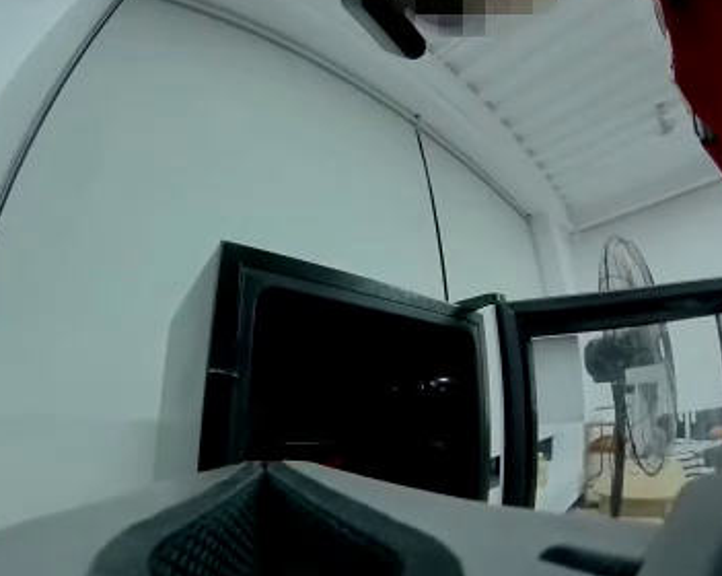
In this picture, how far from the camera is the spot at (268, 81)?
approx. 4.3 ft

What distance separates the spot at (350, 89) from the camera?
approx. 5.8 ft

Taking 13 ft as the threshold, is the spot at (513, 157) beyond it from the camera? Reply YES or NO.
NO

